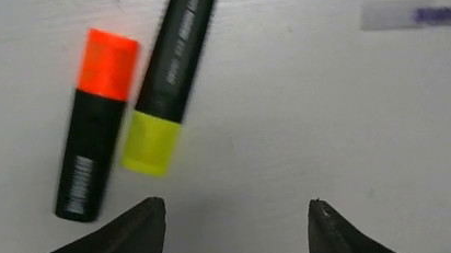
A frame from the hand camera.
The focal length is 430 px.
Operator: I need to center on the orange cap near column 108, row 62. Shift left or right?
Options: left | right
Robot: left
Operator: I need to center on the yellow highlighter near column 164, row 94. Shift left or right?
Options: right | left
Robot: left
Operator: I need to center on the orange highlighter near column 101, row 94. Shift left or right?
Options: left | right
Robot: left
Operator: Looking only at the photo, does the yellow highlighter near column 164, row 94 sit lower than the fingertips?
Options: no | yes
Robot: no
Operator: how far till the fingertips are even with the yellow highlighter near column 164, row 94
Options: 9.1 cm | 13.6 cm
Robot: 9.1 cm
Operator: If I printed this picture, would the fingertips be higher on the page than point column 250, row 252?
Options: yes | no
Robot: yes
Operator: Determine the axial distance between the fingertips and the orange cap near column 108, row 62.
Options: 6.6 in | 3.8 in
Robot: 3.8 in
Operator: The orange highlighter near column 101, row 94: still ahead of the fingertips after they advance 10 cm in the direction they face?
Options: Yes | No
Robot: No
